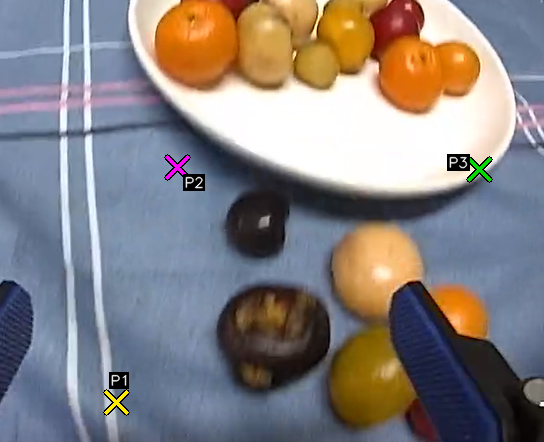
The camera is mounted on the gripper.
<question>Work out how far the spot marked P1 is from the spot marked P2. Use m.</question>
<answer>The Euclidean distance from the spot marked P1 to the spot marked P2 measures 0.125m.</answer>
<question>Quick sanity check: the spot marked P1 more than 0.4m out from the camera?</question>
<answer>no</answer>
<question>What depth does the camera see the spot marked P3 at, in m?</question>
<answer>The distance between the lens and the spot marked P3 is 0.262m.</answer>
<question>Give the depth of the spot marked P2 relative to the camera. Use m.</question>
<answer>The camera depth at the spot marked P2 is 0.262m.</answer>
